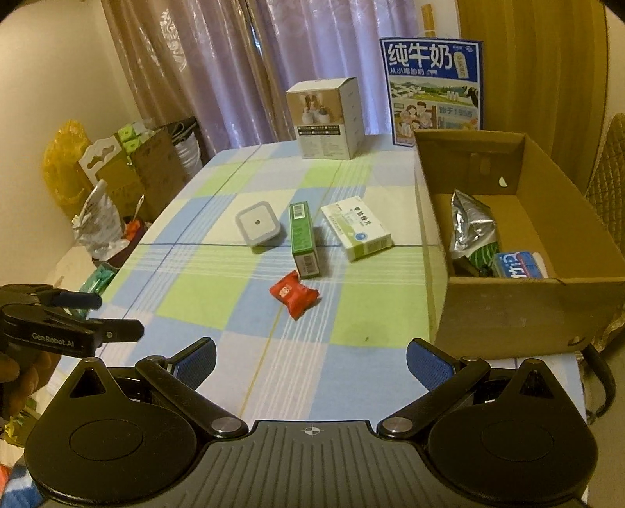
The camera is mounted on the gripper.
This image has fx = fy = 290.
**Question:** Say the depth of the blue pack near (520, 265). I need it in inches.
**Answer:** 11.0

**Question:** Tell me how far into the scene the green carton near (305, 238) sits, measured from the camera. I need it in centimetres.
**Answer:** 39.9

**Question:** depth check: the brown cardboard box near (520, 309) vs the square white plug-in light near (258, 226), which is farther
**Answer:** square white plug-in light

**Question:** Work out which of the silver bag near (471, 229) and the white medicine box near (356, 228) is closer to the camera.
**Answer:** silver bag

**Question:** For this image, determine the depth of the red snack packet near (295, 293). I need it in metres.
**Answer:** 0.381

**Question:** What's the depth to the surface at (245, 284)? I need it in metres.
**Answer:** 0.442

